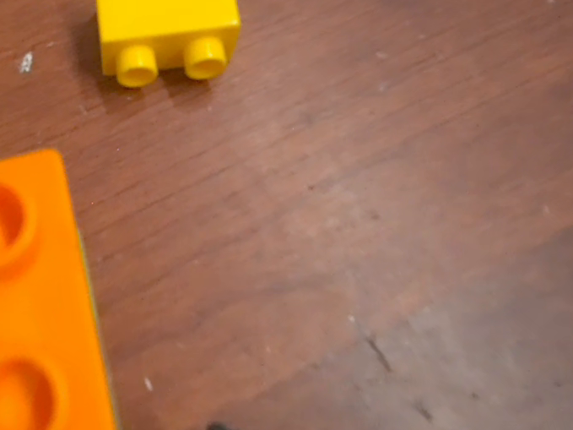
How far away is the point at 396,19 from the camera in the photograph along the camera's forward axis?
153 millimetres

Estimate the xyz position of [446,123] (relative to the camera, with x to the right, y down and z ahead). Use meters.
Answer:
(0.033, -0.020, 0.148)

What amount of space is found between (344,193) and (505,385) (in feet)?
0.142

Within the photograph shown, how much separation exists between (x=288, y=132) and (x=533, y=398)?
2.56 inches

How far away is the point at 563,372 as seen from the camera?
0.141m

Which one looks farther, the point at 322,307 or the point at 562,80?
the point at 562,80

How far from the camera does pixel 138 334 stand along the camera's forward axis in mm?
119

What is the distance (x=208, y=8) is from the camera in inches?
4.89

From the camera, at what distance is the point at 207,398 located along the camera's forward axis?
120 mm

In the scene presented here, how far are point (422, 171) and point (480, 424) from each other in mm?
47

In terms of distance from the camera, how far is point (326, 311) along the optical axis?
0.430 feet

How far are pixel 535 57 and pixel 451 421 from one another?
0.262 feet

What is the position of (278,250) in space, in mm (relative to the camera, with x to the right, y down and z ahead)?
(-3, 7, 131)

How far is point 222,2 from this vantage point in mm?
125

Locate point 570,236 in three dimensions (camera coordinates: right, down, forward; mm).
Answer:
(54, 2, 148)

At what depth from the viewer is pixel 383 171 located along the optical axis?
14.2cm

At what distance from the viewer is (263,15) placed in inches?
5.70

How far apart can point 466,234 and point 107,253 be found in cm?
7.6

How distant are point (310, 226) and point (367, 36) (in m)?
0.048

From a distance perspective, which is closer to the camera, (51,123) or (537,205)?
(51,123)
